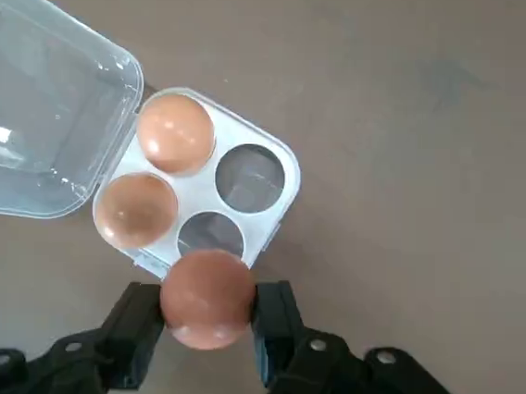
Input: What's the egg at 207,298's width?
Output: 32 mm
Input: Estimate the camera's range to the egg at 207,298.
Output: 120 mm
